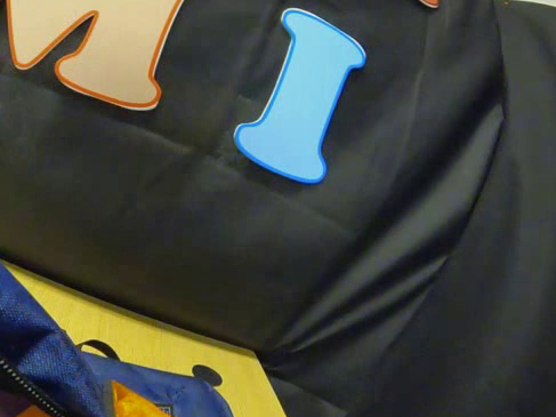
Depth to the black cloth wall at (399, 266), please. Roughly 69.0 centimetres
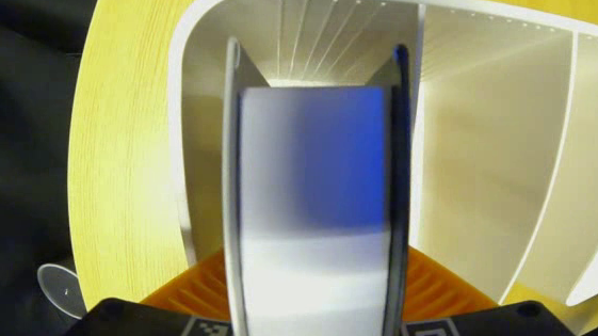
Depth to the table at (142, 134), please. Roughly 27.1 centimetres
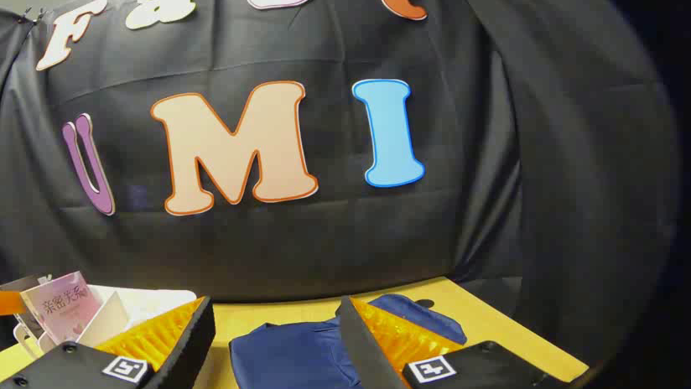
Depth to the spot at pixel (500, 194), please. Roughly 75.3 centimetres
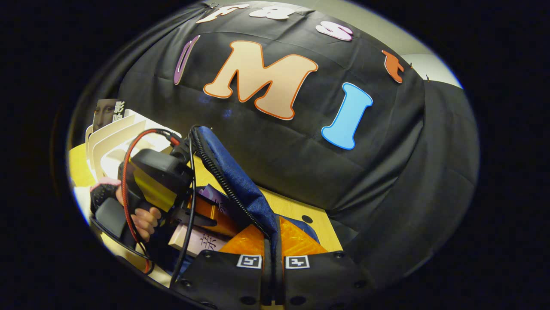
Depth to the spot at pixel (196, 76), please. Roughly 41.7 centimetres
